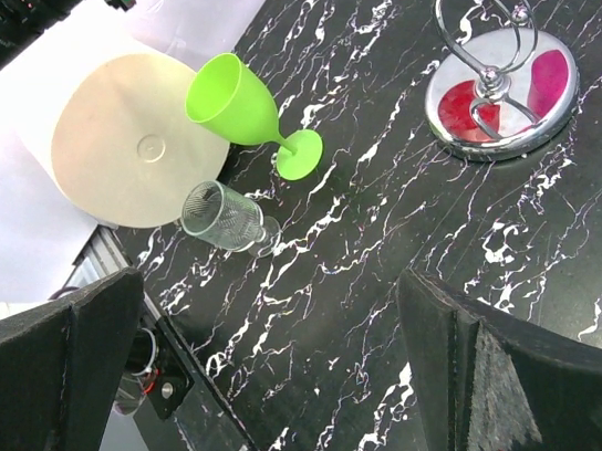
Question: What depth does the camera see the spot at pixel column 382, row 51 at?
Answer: 565 millimeters.

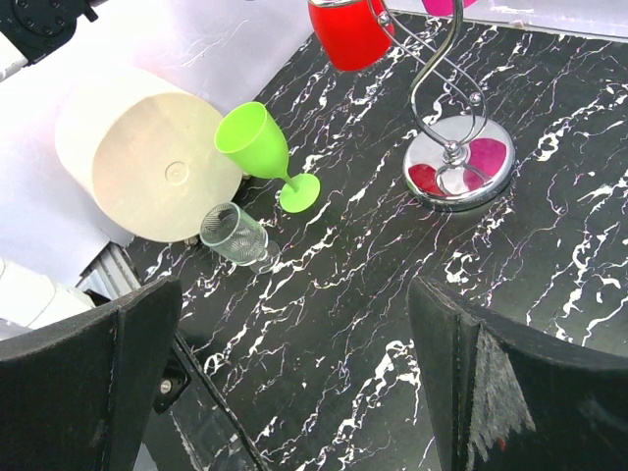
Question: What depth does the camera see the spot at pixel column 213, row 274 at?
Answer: 642 millimeters.

